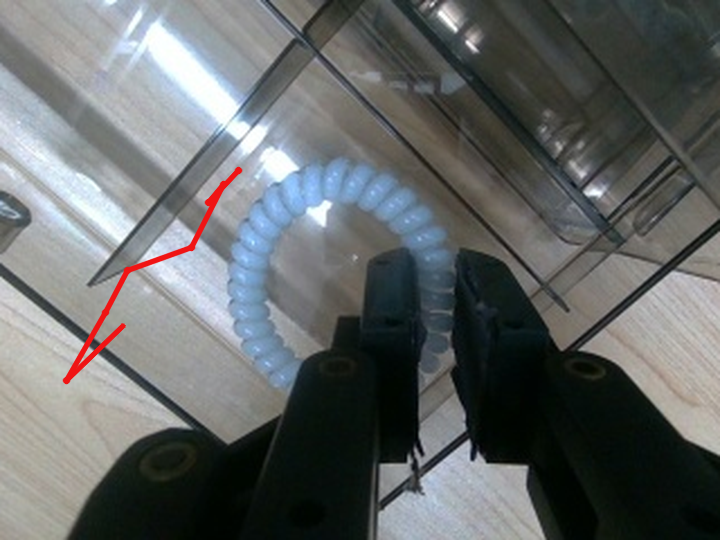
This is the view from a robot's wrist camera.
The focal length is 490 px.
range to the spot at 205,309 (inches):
6
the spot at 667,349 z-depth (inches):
6
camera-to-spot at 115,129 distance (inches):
5
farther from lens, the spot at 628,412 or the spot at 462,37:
spot at 462,37
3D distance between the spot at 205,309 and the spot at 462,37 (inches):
4
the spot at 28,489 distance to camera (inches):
6
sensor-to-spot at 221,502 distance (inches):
2
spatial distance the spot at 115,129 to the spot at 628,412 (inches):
5
